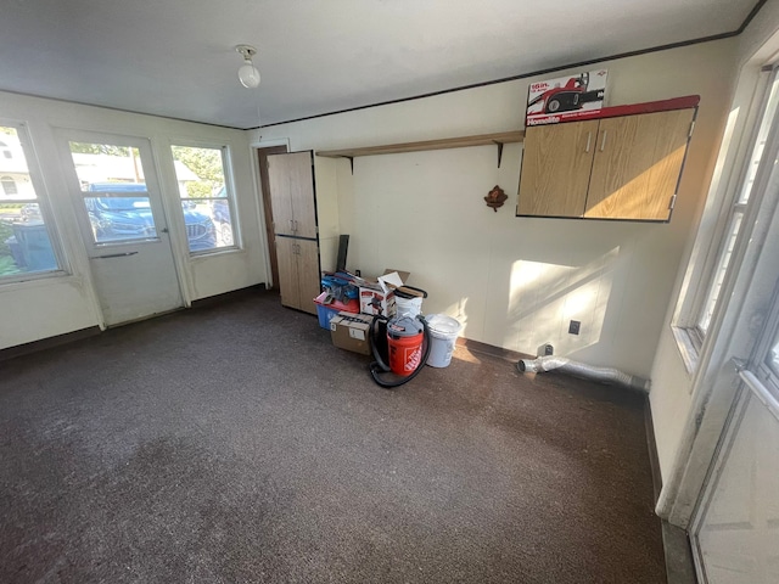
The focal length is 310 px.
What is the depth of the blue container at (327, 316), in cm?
362.1
